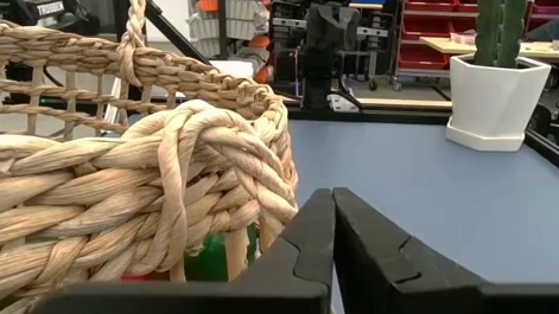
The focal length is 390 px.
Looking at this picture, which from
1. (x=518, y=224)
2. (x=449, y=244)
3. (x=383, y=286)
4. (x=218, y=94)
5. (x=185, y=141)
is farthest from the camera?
(x=518, y=224)

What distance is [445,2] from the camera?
4.403 m

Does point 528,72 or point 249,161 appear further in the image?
point 528,72

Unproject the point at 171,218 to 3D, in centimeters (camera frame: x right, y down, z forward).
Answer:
(-3.1, 1.7, 11.1)

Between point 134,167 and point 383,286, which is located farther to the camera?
point 134,167

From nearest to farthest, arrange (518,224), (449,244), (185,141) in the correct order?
(185,141), (449,244), (518,224)

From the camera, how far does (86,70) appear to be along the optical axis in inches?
10.63

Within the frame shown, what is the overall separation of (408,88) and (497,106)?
14.682 ft

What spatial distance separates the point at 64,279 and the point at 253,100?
135mm

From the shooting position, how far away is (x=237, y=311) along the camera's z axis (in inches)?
1.39

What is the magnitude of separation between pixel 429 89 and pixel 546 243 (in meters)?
4.801

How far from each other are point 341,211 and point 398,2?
4894 mm

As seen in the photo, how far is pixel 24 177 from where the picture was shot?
104 millimetres

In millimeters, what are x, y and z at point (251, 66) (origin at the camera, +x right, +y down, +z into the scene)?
(-195, -620, 2607)

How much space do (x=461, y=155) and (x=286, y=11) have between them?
1.156 feet

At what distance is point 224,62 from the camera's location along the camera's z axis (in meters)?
2.631

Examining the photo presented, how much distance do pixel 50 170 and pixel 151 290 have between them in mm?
88

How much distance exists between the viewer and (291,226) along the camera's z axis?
0.079 meters

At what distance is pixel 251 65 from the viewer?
262.2cm

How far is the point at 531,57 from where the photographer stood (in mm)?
2363

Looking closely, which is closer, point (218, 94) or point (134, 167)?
point (134, 167)

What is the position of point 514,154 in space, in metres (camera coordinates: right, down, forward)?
(0.378, -0.004, 0.601)

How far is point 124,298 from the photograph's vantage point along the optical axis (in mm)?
35
